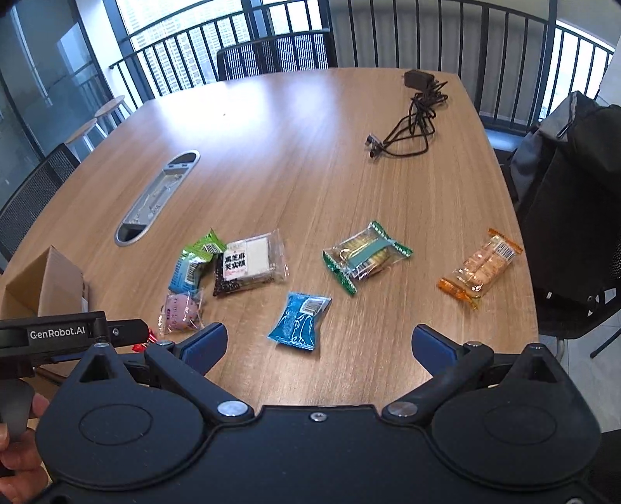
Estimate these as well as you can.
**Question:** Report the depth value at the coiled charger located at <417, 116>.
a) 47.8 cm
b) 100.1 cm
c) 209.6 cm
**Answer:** a

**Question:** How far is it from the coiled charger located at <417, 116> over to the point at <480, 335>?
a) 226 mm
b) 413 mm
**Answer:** b

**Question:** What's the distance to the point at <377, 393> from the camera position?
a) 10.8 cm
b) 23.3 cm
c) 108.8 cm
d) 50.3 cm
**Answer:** b

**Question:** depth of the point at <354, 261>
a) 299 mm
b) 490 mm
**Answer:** a

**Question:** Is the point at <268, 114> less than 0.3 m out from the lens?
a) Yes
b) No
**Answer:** b

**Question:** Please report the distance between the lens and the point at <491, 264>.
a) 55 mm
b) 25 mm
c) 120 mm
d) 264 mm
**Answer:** d

